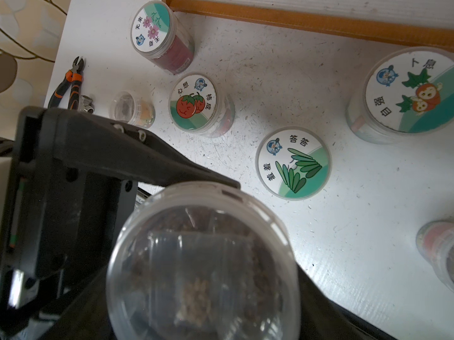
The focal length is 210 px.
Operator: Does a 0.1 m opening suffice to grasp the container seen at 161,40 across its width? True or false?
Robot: True
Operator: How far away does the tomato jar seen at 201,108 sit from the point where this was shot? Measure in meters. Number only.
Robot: 0.300
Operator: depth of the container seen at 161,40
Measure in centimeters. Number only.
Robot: 33.5
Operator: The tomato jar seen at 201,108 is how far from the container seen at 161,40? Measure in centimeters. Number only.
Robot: 13.0
